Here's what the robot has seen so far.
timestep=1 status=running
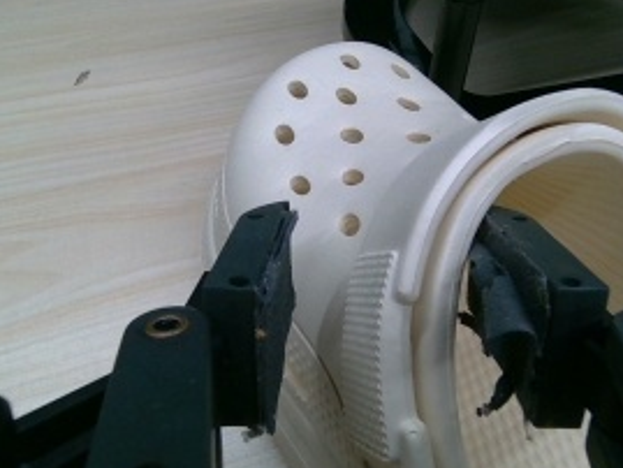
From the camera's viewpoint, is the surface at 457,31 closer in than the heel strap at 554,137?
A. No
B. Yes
A
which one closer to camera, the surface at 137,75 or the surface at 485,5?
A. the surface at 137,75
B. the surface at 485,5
A
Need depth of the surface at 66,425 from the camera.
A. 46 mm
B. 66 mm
B
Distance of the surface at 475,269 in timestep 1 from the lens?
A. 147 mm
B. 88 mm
B
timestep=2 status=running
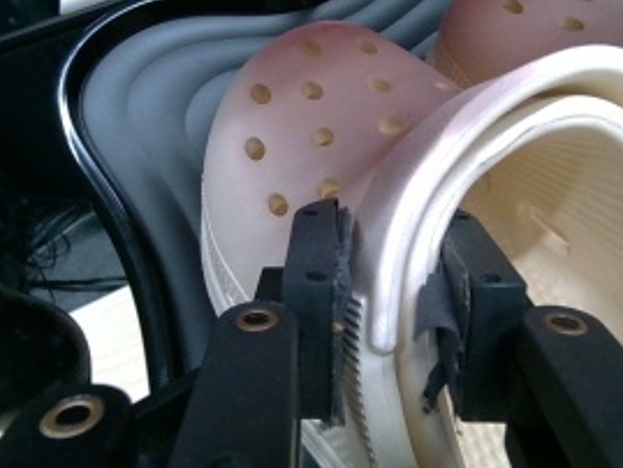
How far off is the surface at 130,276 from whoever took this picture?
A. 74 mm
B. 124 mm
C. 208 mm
C
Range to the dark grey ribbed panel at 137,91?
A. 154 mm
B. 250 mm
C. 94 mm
B
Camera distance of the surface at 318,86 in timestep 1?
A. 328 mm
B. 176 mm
B
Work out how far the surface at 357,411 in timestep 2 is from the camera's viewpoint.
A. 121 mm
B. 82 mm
B
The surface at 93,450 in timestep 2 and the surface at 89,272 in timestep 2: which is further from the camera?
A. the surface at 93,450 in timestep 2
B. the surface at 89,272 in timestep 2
B
